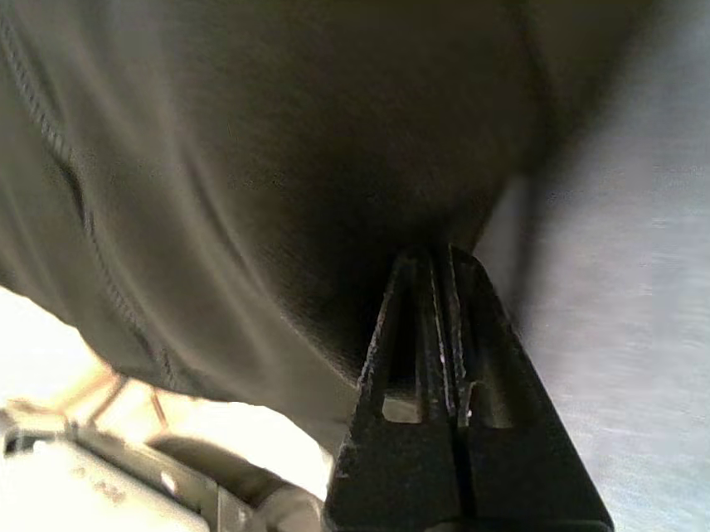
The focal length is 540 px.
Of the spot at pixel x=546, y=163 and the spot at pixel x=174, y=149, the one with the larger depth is the spot at pixel x=174, y=149.
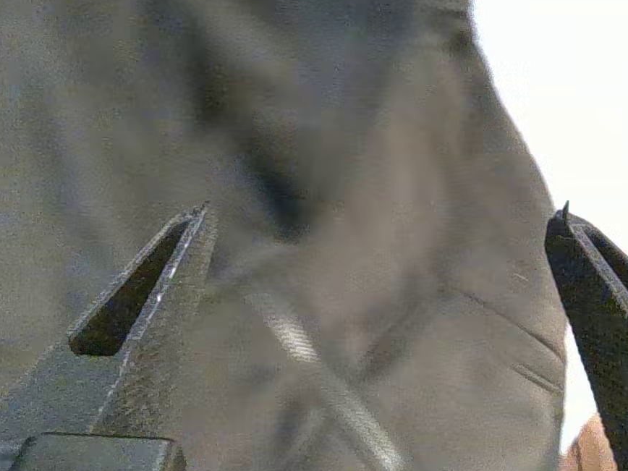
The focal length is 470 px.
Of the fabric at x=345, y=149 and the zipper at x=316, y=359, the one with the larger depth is the fabric.
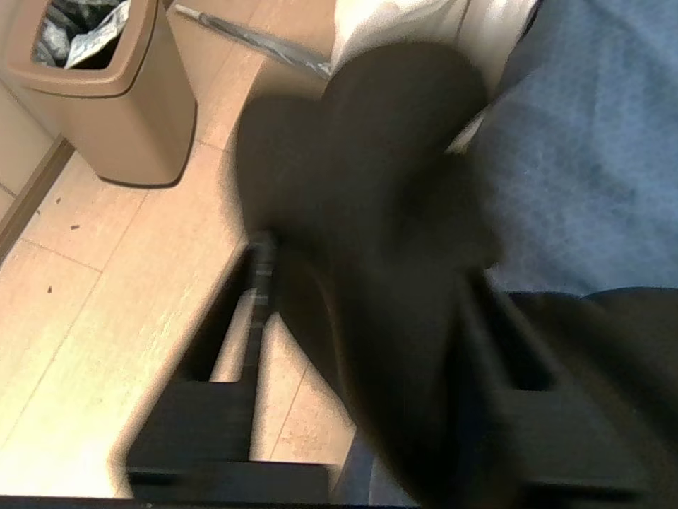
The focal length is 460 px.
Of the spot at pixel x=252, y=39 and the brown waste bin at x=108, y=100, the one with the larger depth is the spot at pixel x=252, y=39.
